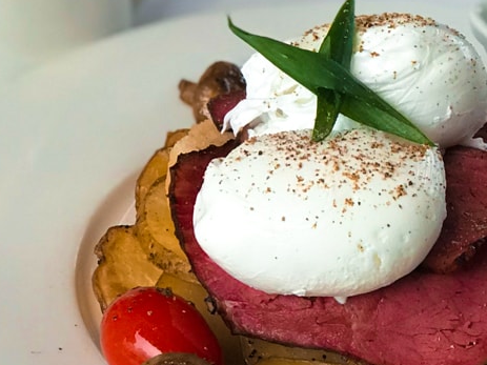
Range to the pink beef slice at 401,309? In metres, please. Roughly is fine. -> 0.50 metres
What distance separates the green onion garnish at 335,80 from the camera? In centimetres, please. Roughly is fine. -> 51 centimetres
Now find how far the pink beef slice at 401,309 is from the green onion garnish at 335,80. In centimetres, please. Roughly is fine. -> 6 centimetres
